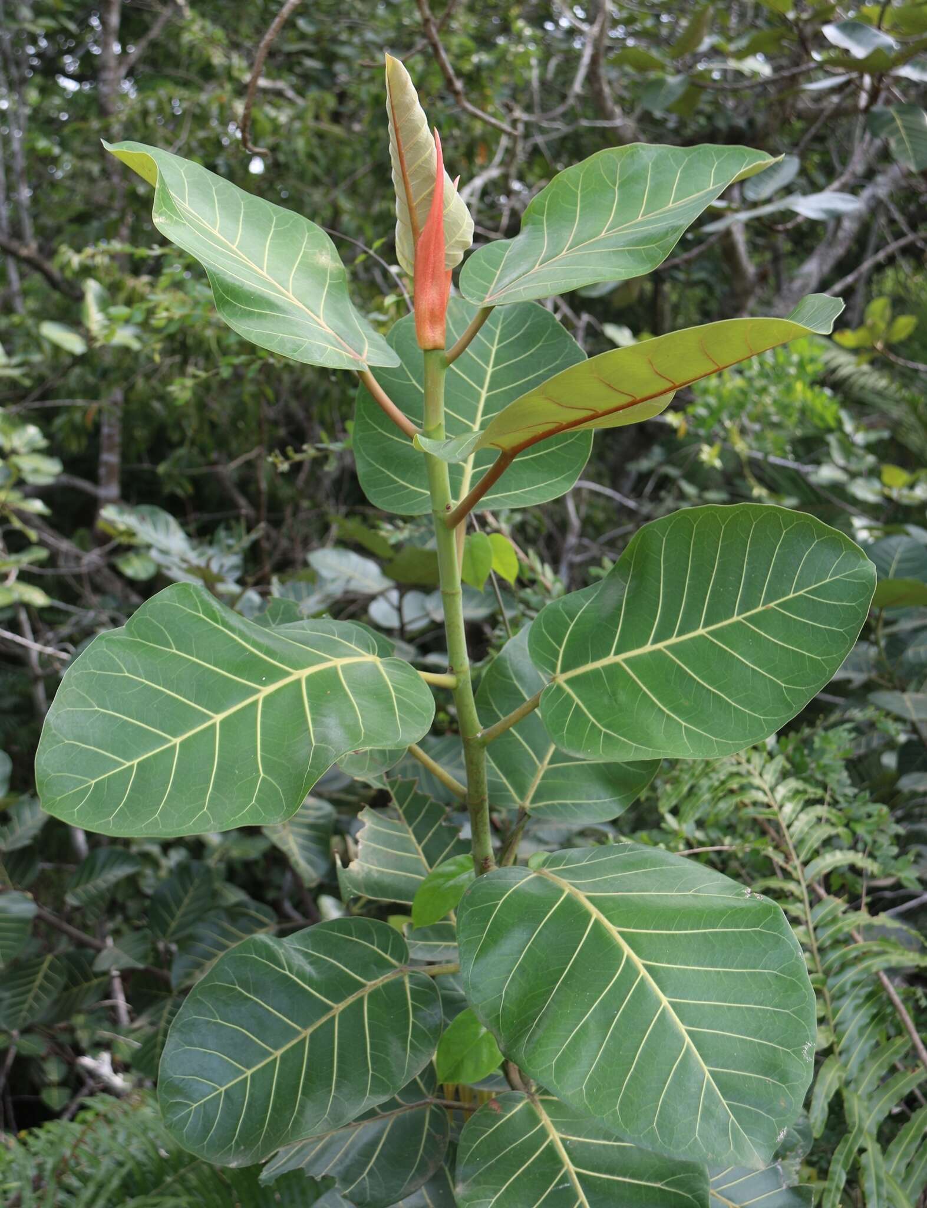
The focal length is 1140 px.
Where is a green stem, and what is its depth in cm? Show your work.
Location: (455, 621)
Edge pixels: (426, 353), (484, 871)
Span in the image = sqrt((484 - 426)^2 + (871 - 353)^2) = 521 px
True span: about 31.0 cm
Distance from the camera = focal length * true span / span in the image = 1140 * 31.0 / 521 = 67.8 cm
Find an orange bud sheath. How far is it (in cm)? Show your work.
Location: (434, 268)
Edge pixels: (429, 348), (436, 131)
Span in the image = sqrt((436 - 429)^2 + (348 - 131)^2) = 217 px
True span: about 12.1 cm
Distance from the camera = focal length * true span / span in the image = 1140 * 12.1 / 217 = 63.6 cm
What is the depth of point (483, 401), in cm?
76.5
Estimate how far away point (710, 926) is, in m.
0.594
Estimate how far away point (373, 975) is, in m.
0.705
